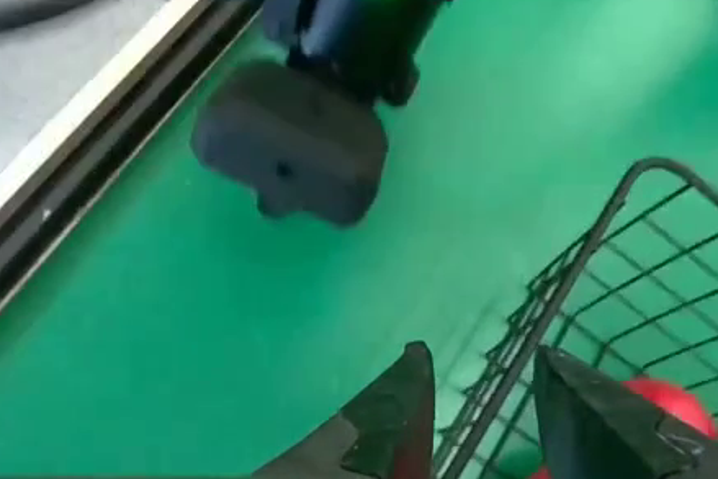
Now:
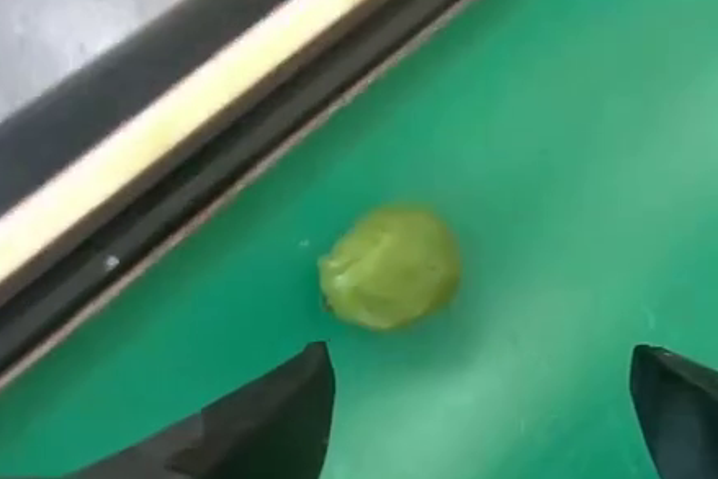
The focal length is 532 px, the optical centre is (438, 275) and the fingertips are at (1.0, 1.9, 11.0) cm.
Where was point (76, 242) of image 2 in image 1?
[26, 195]
